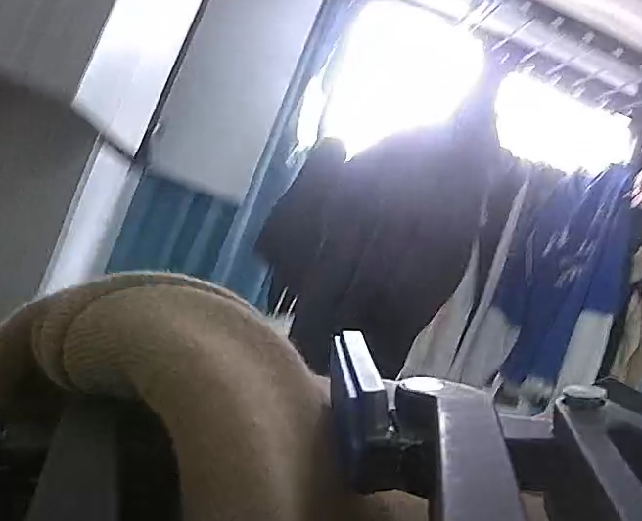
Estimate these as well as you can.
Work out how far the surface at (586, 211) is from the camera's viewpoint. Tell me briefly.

The surface at (586, 211) sits about 1.93 m away.

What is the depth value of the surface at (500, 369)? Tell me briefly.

About 2.11 m from the camera.

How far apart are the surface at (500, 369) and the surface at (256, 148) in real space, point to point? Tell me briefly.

I get 1.15 m.

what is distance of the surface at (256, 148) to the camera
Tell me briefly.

2.59 m or so.

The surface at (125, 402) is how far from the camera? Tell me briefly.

0.10 m or so.

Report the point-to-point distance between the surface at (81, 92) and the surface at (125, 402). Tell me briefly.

It comes to 1.35 m.

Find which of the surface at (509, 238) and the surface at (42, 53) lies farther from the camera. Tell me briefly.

The surface at (509, 238), it's more distant.

